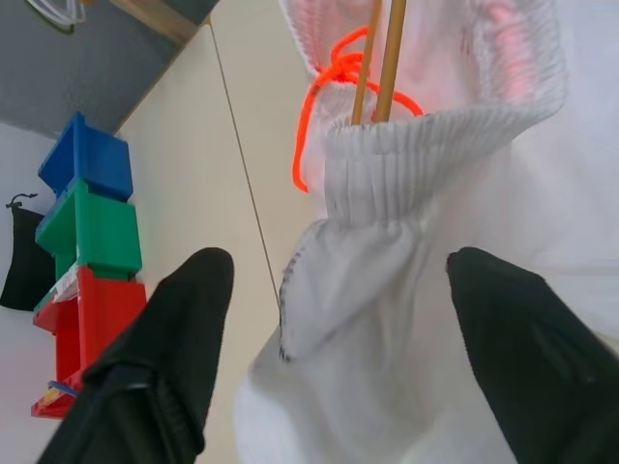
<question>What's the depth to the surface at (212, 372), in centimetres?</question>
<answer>8 cm from the camera.</answer>
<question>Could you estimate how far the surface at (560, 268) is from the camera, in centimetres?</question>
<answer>Somewhere near 18 cm.</answer>
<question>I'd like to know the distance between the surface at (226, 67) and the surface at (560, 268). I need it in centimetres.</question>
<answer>Roughly 39 cm.</answer>
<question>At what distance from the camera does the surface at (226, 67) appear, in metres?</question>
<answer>Estimated at 0.43 m.</answer>
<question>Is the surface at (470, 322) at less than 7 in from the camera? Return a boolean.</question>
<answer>true</answer>
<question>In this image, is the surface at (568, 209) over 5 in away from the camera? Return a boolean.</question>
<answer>true</answer>
